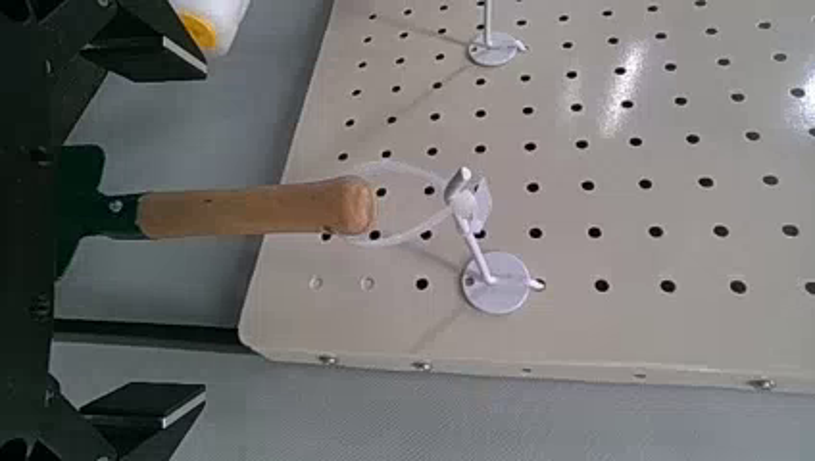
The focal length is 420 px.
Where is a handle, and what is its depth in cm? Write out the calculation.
Position in the image: (329, 206)
Endpoints: (256, 189), (257, 233)
Apparent size = sqrt((257 - 256)^2 + (233 - 189)^2) = 44 px
Actual size ≈ 1.5 cm
Distance = focal length * actual size / apparent size = 420 * 1.5 / 44 = 14.3 cm
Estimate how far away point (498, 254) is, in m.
0.21
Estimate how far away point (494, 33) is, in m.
0.29
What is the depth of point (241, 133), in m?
0.34
